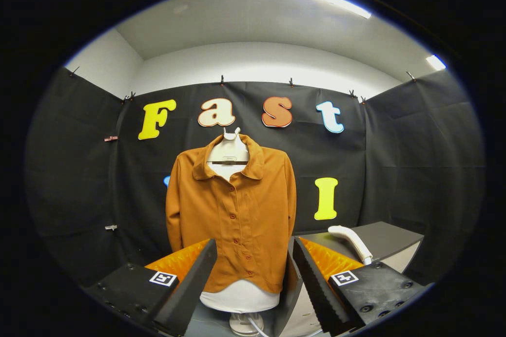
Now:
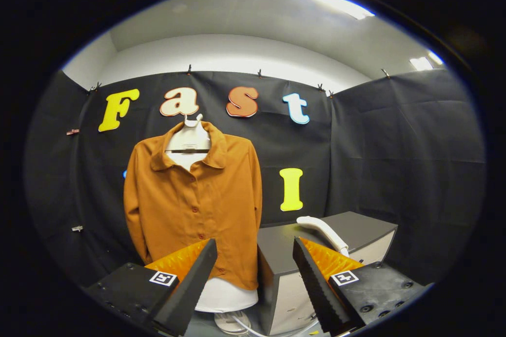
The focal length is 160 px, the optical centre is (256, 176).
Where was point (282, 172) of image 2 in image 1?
[317, 182]
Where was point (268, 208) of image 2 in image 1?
[302, 217]
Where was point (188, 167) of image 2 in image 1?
[228, 178]
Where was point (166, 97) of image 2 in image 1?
[203, 108]
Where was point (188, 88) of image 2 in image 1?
[223, 99]
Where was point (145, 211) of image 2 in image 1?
[186, 215]
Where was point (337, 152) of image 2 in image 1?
[372, 161]
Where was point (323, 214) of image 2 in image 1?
[357, 223]
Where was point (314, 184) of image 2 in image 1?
[348, 194]
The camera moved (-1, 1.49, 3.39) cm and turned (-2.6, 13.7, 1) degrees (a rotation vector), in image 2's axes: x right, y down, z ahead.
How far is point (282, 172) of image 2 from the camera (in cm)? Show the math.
Same point in image 1: (317, 182)
Lens distortion: small
With the camera's turn undone = (317, 182) rotated by (2.6, -13.7, -1) degrees = (276, 174)
Parallax in x = 276 - 282 = -6 px, too small to triangulate
Depth by eye ~ 100.4 cm
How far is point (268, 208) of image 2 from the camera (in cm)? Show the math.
Same point in image 1: (302, 217)
Lens distortion: too large to triangulate
Depth by eye ~ 97.9 cm
